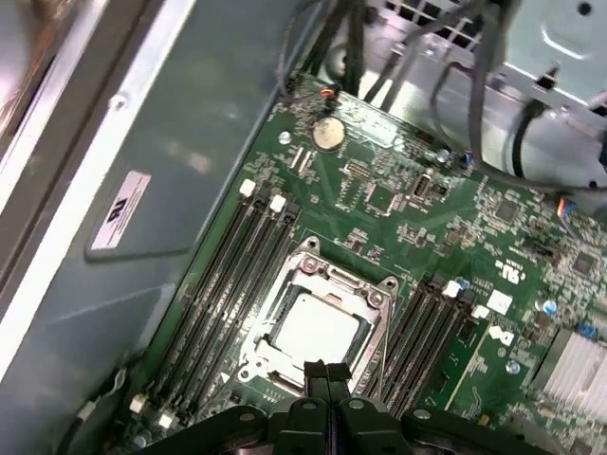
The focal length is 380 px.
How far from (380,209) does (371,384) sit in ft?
0.364

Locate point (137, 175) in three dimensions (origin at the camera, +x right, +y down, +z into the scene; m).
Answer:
(-0.058, -0.020, 0.130)

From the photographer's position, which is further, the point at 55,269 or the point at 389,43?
the point at 389,43

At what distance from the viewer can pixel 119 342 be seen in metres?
0.204

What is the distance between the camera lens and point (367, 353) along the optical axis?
0.772 ft

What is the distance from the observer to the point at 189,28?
11.5 centimetres

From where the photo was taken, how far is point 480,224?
236 mm

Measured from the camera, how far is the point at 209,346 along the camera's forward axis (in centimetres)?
23.8

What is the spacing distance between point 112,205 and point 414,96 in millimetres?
207

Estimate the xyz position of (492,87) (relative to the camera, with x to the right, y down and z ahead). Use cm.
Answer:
(12.7, -9.7, 24.9)

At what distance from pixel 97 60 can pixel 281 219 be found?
154 millimetres

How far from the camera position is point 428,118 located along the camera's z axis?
9.91 inches

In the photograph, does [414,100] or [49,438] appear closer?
[49,438]

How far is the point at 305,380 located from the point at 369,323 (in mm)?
108

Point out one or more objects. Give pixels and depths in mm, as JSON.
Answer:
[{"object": "cpu cover", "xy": [332, 276], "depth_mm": 232}]

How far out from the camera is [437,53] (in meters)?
0.250

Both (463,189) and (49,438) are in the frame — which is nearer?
(49,438)

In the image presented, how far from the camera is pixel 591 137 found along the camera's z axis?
0.818 feet
